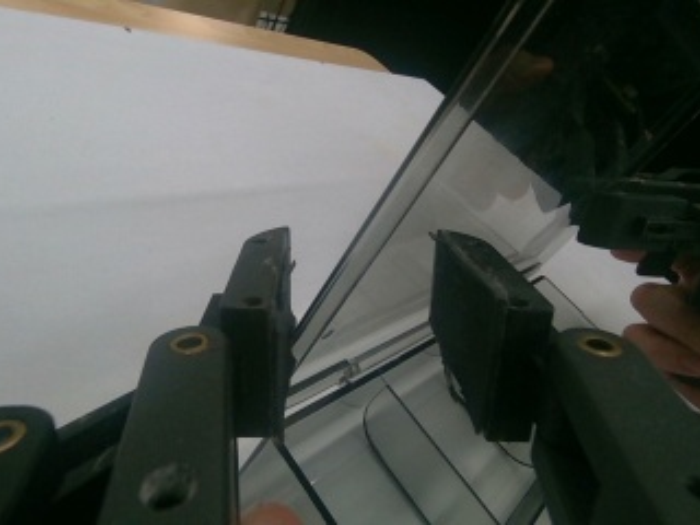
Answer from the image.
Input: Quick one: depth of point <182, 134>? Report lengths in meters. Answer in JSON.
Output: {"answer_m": 0.258}
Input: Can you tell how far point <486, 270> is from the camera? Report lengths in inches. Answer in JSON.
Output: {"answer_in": 3.3}
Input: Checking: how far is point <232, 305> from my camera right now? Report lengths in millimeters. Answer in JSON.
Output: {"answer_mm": 75}
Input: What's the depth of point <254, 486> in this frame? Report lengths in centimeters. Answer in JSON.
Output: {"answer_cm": 14.3}
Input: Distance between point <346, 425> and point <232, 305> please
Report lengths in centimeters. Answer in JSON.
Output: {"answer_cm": 11.5}
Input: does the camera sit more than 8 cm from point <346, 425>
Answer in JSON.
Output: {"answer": true}
